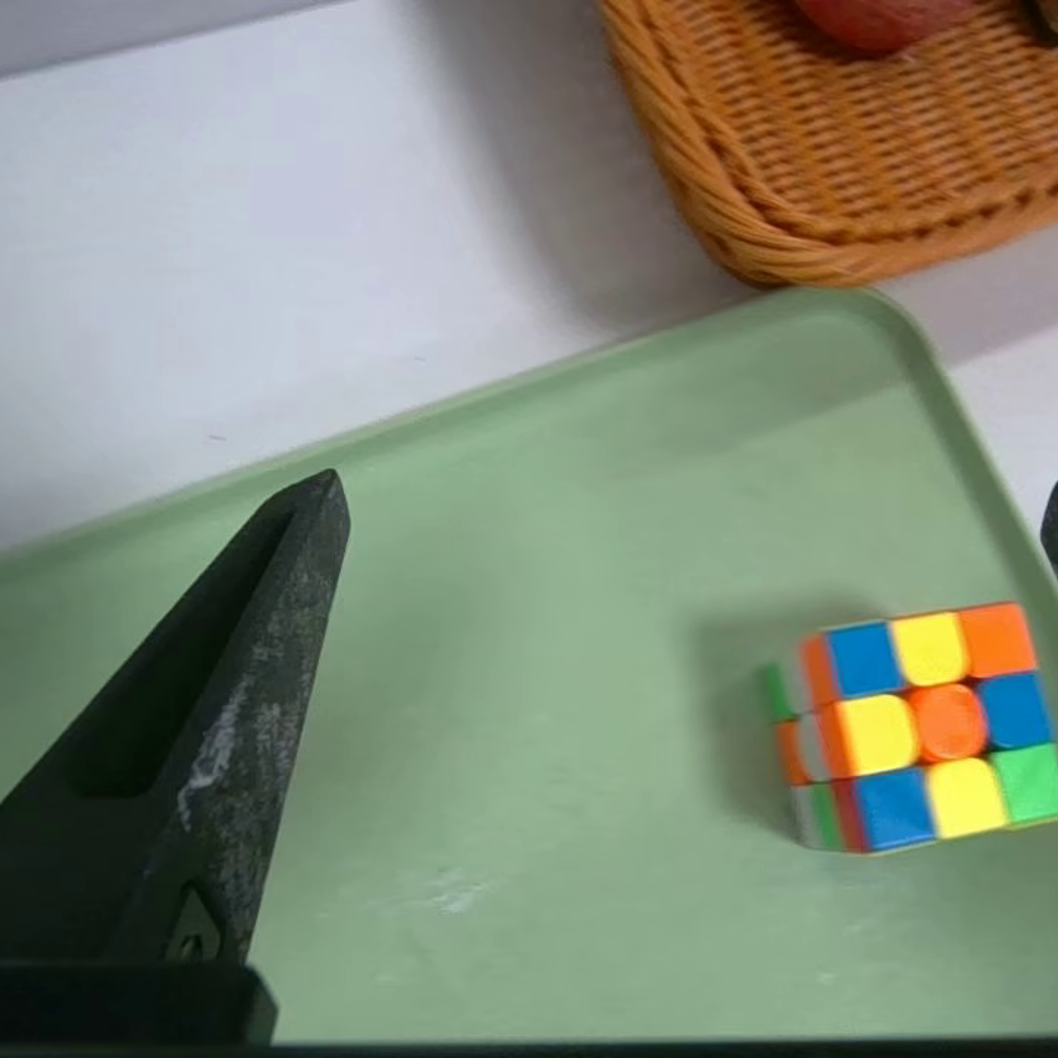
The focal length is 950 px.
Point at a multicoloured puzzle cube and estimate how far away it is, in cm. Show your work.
Pixel: (916, 744)
Edges: (896, 619), (935, 841)
Size in the image = √((935 - 896)² + (841 - 619)²) = 225 px
Actual size ≈ 5.5 cm
Depth = focal length · actual size / size in the image = 950 · 5.5 / 225 = 23.2 cm
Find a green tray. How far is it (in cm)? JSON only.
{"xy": [720, 490], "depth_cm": 30.8}
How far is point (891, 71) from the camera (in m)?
0.354
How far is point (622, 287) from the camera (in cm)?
32.7
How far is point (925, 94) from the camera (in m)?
0.355
